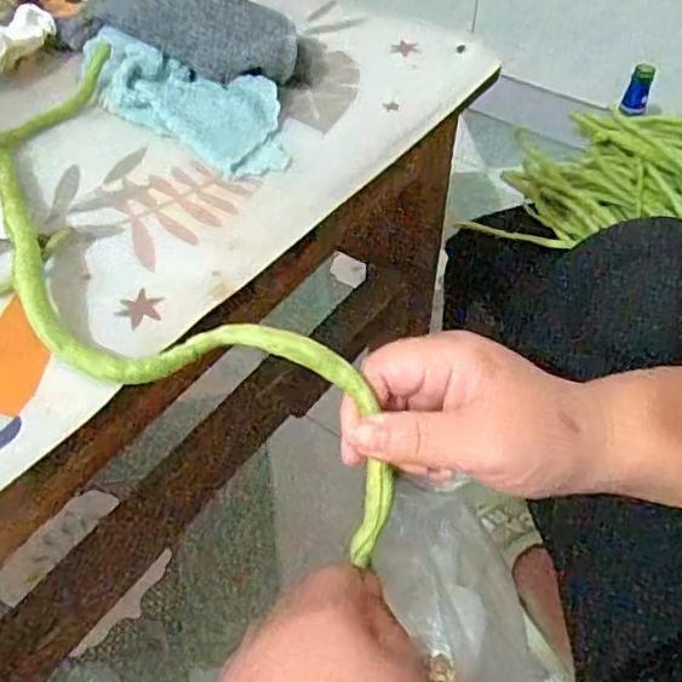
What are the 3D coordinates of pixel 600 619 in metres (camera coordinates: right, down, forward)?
(0.150, 0.161, 0.410)

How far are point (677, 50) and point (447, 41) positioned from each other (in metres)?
0.742

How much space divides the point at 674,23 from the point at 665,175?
0.442 m

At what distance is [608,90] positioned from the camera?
1173 mm

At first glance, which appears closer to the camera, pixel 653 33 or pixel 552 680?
pixel 552 680

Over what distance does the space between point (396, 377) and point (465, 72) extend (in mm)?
255

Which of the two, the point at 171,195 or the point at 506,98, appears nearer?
the point at 171,195

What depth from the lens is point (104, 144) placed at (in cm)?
39.1

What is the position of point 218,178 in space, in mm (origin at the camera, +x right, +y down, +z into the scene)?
(-65, -86, 370)

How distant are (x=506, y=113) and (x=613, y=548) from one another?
3.381 ft

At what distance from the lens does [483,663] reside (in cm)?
68.8

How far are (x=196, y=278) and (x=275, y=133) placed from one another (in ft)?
0.383

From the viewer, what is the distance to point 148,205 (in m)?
0.357

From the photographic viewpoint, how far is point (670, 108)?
110.6 cm

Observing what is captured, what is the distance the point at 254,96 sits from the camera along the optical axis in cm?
40.4

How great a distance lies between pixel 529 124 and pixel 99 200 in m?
1.086

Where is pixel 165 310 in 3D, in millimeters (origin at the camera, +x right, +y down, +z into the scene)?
(-77, -13, 307)

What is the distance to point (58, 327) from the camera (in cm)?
28.2

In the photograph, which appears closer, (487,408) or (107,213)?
(487,408)

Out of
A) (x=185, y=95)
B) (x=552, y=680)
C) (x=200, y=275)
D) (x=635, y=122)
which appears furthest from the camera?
(x=635, y=122)

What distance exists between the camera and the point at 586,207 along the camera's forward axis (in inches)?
29.38

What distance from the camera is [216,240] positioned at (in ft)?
1.109

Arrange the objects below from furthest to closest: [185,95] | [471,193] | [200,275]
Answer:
[471,193]
[185,95]
[200,275]
